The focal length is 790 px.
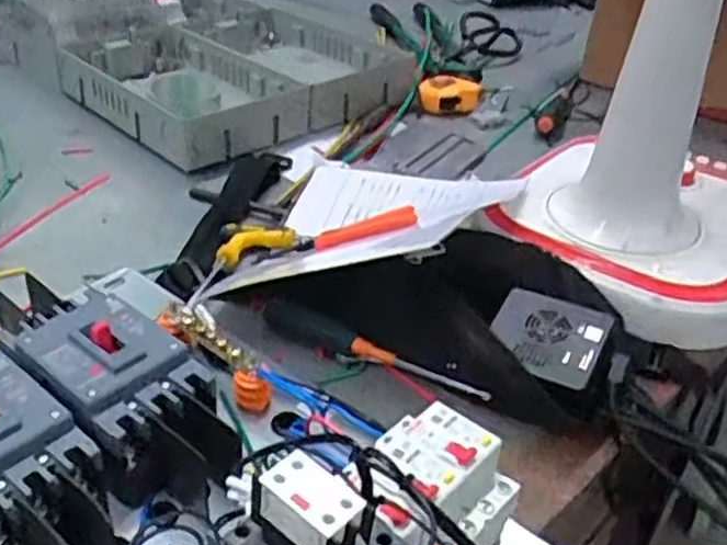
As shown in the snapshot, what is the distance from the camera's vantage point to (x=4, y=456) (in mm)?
406

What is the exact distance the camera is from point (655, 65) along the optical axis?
762 millimetres

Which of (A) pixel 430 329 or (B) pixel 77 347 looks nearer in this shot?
(B) pixel 77 347

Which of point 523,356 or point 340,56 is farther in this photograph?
point 340,56

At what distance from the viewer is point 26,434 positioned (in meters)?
0.414

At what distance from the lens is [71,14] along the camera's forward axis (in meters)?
1.052

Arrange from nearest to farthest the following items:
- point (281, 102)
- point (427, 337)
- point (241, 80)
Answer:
point (427, 337) → point (281, 102) → point (241, 80)

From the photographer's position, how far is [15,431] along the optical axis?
0.413m

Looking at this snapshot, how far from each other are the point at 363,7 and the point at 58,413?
111.0 cm

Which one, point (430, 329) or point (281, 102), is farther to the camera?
point (281, 102)

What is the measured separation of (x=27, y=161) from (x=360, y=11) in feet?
2.382

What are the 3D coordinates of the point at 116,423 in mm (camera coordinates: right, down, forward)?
(-141, 87, 441)

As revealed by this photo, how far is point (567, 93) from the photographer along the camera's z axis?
3.507ft

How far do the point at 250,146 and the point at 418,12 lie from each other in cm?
56.9

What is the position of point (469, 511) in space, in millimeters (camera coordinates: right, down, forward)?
(56, 127, 425)

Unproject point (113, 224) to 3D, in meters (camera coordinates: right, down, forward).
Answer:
(-0.242, -0.047, 0.746)

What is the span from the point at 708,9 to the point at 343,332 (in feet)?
1.382

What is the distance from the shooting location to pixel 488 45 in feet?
3.881

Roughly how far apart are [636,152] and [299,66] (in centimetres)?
48.5

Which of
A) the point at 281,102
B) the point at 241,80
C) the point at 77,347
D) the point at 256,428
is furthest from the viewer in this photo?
the point at 241,80

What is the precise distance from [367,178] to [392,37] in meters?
0.519

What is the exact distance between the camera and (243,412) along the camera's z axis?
532mm

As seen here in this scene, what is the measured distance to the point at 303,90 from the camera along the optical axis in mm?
900
